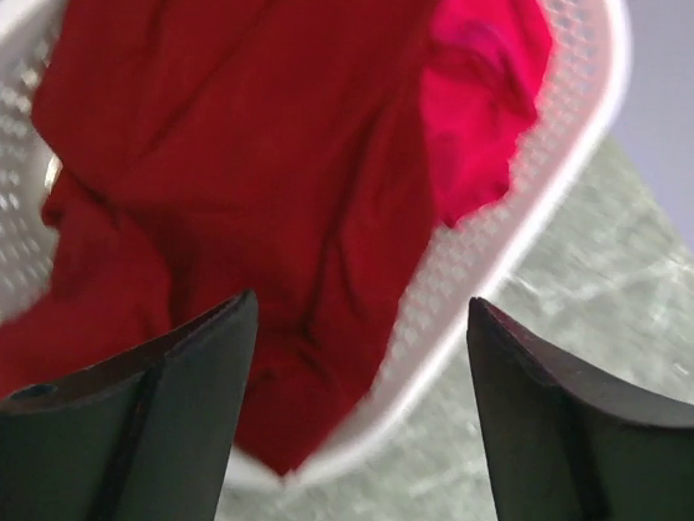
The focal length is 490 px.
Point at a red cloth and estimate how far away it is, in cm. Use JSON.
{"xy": [228, 107], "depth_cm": 22.0}
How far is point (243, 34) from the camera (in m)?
0.22
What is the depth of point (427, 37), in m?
0.26
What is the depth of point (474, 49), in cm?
26.8
